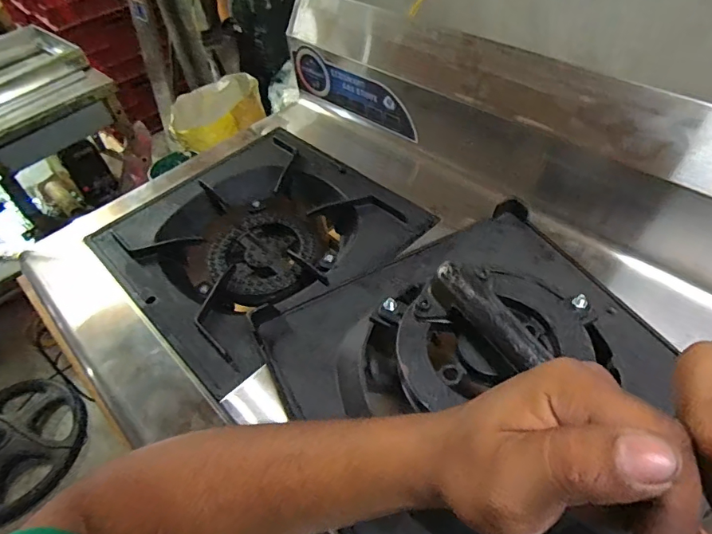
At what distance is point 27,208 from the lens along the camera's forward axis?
5.935 ft

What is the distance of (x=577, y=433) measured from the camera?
0.154m

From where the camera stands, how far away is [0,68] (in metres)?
1.550

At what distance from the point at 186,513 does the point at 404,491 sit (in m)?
0.122

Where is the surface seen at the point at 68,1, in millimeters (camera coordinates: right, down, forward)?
(-1315, -1219, 2141)

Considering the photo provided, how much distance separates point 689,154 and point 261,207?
18.27 inches

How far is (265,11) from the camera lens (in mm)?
1610

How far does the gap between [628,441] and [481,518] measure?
6.8cm

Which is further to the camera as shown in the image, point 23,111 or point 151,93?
point 151,93

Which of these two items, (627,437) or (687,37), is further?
(687,37)

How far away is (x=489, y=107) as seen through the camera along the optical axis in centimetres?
48.0

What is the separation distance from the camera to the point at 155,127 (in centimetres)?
245.0

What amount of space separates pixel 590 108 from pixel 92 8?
2612 millimetres

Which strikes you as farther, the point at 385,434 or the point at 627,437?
the point at 385,434

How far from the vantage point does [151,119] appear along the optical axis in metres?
2.387

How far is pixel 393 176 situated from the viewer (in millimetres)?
640

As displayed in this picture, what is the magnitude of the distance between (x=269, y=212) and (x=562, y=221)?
358 millimetres

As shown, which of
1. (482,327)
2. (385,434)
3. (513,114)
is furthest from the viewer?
(513,114)

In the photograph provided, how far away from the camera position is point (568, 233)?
19.32 inches

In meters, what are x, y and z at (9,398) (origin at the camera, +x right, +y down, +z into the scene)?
(-1.142, 0.433, 1.543)

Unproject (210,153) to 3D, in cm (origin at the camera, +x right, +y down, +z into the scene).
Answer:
(-20.6, -16.1, 66.0)

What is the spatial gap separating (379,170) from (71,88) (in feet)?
4.731

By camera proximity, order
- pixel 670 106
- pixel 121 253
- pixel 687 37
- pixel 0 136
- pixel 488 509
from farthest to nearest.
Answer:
pixel 0 136 → pixel 687 37 → pixel 121 253 → pixel 670 106 → pixel 488 509
